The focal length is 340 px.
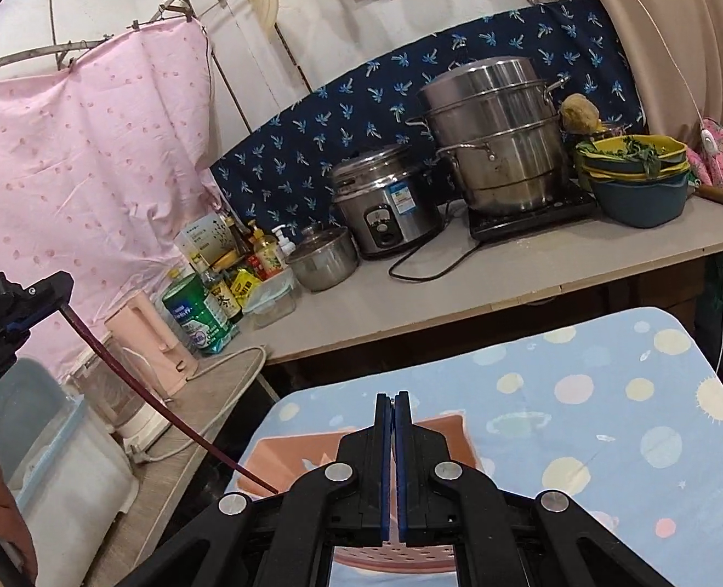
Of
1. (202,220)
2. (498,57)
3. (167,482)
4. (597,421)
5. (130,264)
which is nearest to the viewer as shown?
(597,421)

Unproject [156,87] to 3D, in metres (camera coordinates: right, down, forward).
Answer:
(-0.728, -0.726, 0.861)

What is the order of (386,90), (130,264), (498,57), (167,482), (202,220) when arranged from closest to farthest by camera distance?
(167,482) → (498,57) → (130,264) → (386,90) → (202,220)

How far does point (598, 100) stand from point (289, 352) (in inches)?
40.07

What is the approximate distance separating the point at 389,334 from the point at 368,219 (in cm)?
34.6

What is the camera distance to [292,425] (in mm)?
516

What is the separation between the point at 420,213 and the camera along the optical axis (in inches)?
31.95

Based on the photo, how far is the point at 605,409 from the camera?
0.27 m

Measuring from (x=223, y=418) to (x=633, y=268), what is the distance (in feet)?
2.36

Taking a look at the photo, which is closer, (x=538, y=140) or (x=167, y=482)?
(x=167, y=482)

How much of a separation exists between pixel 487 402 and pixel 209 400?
49.7 centimetres

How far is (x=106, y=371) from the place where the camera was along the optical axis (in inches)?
25.23

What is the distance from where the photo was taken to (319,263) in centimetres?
84.6

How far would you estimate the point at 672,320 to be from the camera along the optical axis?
1.003ft

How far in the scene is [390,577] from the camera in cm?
23.1

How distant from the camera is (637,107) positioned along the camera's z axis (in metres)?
0.58

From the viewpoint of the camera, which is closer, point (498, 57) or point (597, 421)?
point (597, 421)

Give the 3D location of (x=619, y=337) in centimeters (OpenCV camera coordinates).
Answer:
(32.8, 5.0, 34.0)

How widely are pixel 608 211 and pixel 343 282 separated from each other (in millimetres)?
638

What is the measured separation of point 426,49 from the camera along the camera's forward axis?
783mm

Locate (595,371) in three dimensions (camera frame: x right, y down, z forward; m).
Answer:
(0.272, 0.088, 0.322)

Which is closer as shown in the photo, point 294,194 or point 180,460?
point 180,460

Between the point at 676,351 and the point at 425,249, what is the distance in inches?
23.74
